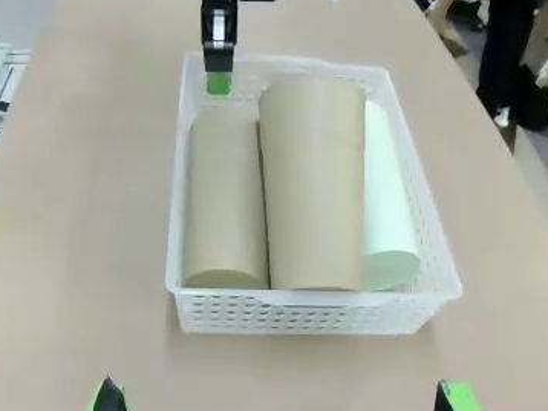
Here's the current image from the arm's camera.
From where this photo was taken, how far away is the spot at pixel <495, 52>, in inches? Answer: roughly 76 inches
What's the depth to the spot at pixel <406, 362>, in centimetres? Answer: roughly 42 centimetres
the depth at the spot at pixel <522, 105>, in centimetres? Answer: roughly 220 centimetres
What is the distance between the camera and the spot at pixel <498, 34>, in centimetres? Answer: roughly 187 centimetres
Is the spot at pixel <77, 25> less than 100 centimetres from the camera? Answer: yep
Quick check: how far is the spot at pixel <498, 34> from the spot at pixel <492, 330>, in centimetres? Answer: roughly 171 centimetres
